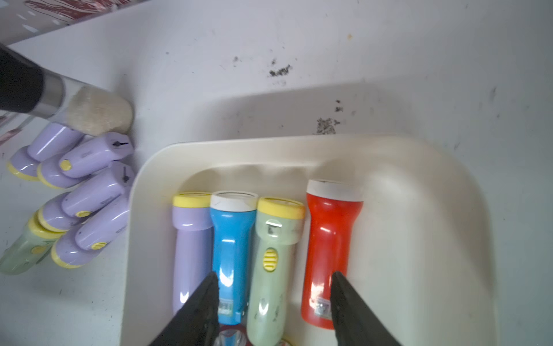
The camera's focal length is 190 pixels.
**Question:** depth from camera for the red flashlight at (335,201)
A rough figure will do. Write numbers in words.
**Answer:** One hundred fifty-three millimetres.

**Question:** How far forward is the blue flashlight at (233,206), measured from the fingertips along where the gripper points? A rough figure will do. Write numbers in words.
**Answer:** Eighty millimetres.

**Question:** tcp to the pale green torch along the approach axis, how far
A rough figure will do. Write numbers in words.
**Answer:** Sixty-nine millimetres.

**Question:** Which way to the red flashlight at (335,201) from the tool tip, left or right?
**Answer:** Right.

